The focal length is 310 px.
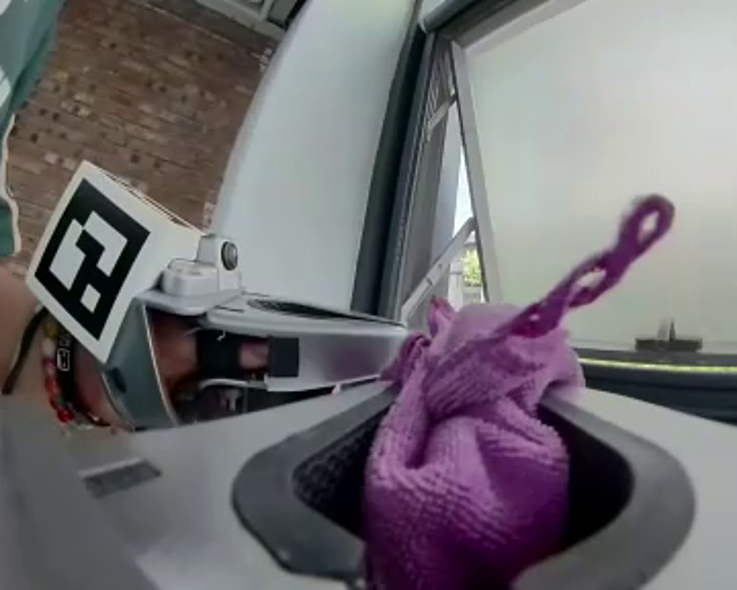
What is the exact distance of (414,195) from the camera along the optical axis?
0.569m

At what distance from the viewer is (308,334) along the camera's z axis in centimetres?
13.9

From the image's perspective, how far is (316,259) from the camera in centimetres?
55.6

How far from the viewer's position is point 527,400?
7.6cm

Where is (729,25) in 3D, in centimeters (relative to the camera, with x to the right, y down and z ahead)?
(52.5, -39.9, 13.6)

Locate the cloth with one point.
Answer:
(459,511)

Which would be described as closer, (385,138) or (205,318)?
(205,318)

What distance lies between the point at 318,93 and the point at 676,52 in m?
0.661

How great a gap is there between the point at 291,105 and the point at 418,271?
1.288 feet

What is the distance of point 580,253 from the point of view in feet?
1.561

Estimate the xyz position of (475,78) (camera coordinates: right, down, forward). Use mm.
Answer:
(236, -529, 606)

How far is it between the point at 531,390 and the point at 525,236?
1.929ft

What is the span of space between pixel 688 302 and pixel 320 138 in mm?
705

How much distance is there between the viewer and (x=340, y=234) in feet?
1.891

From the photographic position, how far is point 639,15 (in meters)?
0.254

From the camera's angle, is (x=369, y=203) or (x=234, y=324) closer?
(x=234, y=324)

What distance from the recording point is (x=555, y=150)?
18.67 inches

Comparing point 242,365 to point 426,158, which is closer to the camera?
point 242,365
